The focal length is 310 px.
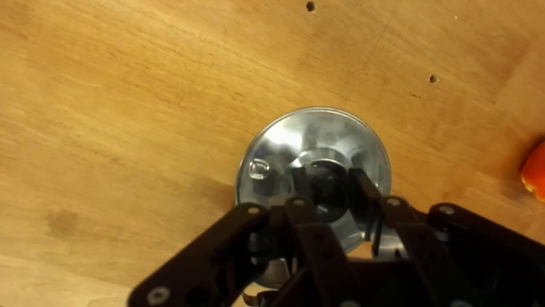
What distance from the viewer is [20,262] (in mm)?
348

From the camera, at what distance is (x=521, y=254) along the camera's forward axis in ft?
0.314

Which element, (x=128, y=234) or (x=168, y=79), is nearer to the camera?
(x=168, y=79)

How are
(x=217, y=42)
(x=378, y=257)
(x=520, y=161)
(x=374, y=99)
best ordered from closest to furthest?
(x=378, y=257) < (x=217, y=42) < (x=374, y=99) < (x=520, y=161)

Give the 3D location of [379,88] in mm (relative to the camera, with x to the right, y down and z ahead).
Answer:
(116, -73, 344)

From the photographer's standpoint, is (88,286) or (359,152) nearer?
(359,152)

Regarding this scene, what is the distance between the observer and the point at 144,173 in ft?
1.102

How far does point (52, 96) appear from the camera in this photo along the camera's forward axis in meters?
0.300

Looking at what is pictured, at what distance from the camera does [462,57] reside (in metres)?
0.346

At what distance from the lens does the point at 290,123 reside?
0.174m

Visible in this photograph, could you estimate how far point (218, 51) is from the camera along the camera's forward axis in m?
0.309

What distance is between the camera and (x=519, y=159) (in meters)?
0.399

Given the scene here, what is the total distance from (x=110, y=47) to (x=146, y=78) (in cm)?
4.1

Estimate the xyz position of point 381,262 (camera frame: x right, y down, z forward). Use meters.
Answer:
(0.033, 0.033, 0.096)

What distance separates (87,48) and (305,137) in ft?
0.792

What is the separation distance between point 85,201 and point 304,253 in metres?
0.326

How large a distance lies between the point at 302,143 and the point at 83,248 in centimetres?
31.2

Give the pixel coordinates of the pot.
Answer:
(275, 273)
